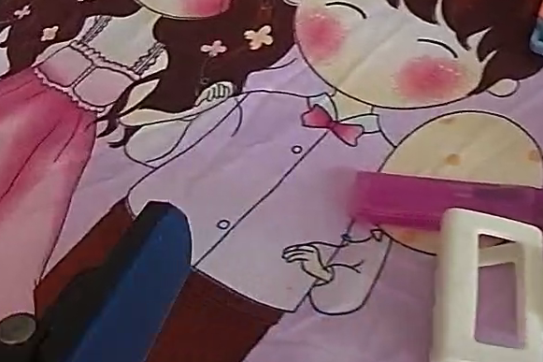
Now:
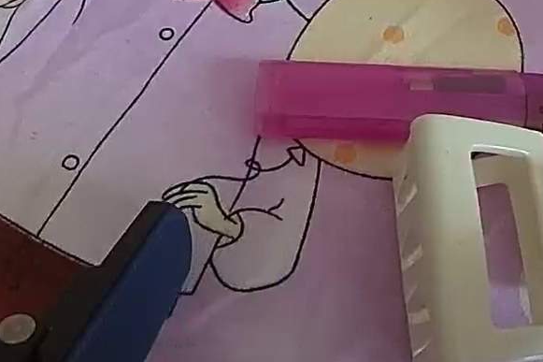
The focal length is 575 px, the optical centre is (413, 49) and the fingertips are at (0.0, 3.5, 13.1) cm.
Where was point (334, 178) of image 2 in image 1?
[399, 251]
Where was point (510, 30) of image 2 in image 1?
[538, 158]
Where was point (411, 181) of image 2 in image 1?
[439, 251]
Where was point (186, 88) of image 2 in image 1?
[308, 186]
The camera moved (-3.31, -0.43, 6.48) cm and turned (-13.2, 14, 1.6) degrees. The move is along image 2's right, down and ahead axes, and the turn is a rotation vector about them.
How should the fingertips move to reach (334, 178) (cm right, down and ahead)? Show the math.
In image 1: (399, 251)
Lens distortion: small
With the camera's turn undone = (399, 251) rotated by (13.2, -14, -1.6) degrees = (262, 117)
Parallax in x = 262 − 334 = -72 px
Pixels from centre = 262 − 413 = -151 px
Depth = (focal length × move right − pixels from centre × move ahead) / parallax = (575 × (-3.31) − (-151) × 6.48) / (-72) = (-1903.25 − (-978.48)) / (-72) = -924.77 / (-72) = 12.8 cm
Right of the camera = (x − centre x) × depth / focal length = (334 − 413) × 12.8 / 575 = -1.8 cm
Down from the camera = (y − centre y) × depth / focal length = (178 − 49) × 12.8 / 575 = 2.9 cm
Offset = (right, down, depth) − fingertips = (-1.8, 2.9, 12.8) − (0.0, 3.5, 13.1) = (-1.8, -0.6, -0.3) cm
Is that point where the fingertips would close? yes
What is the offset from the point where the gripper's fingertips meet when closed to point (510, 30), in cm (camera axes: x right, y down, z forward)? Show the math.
In image 1: (538, 158)
Lens distortion: small
With the camera's turn undone = (538, 158) rotated by (13.2, -14, -1.6) degrees = (395, 21)
Parallax in x = 395 − 510 = -115 px
Pixels from centre = 395 − 413 = -18 px
Depth = (focal length × move right − pixels from centre × move ahead) / parallax = (575 × (-3.31) − (-18) × 6.48) / (-115) = (-1903.25 − (-116.64)) / (-115) = -1786.61 / (-115) = 15.5 cm
Right of the camera = (x − centre x) × depth / focal length = (510 − 413) × 15.5 / 575 = 2.6 cm
Down from the camera = (y − centre y) × depth / focal length = (30 − 49) × 15.5 / 575 = -0.5 cm
Offset = (right, down, depth) − fingertips = (2.6, -0.5, 15.5) − (0.0, 3.5, 13.1) = (2.6, -4.0, 2.4) cm
Is that point where the fingertips would close? no
